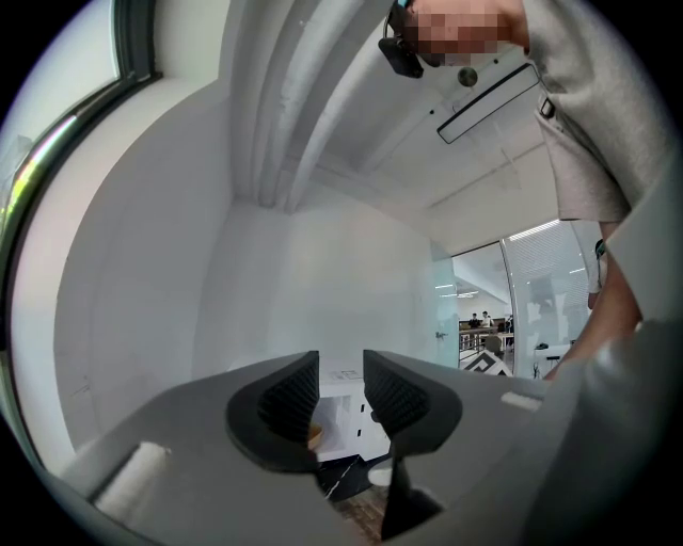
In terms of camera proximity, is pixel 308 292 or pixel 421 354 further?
pixel 421 354

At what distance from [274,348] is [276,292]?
1.347 feet

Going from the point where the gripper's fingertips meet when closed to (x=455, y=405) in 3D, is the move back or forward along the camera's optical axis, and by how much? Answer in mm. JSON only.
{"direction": "back", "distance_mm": 71}

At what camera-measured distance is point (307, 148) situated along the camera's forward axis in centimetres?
78.1

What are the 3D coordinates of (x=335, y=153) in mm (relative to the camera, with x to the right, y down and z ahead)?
(-81, -1733, 2024)

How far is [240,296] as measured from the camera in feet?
3.416

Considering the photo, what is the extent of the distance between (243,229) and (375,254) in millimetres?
1274

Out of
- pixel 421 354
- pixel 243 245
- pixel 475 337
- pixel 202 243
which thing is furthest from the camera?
pixel 475 337

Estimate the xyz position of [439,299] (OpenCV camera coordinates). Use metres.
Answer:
(1.400, 0.387, 2.082)

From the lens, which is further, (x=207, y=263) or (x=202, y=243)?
(x=207, y=263)

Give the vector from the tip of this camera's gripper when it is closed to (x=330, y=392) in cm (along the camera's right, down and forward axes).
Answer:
(-3.3, 23.1, 21.5)

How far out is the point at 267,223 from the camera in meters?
1.254

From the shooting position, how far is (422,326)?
5.830 feet

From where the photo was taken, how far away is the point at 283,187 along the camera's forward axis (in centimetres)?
140.9

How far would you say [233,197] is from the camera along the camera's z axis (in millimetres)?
1136

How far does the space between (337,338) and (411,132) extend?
2.592 meters

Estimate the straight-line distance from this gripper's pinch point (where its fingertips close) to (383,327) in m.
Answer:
1.543

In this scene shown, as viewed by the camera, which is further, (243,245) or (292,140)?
(292,140)

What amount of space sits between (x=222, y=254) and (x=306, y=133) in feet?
6.186

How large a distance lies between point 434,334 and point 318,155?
228.1 centimetres

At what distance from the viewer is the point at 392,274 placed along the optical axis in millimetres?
1741

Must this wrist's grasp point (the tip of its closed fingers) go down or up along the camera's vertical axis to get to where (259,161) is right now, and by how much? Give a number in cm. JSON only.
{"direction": "up", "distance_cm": 78.4}

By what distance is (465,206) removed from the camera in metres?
2.347

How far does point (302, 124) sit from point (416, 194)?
2.232 m

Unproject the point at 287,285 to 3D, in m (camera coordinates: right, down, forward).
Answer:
(-0.417, 0.102, 1.215)

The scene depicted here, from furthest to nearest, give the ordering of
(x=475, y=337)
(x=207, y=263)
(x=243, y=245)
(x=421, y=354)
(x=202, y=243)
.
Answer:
(x=475, y=337), (x=421, y=354), (x=243, y=245), (x=207, y=263), (x=202, y=243)

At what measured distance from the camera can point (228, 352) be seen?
0.906m
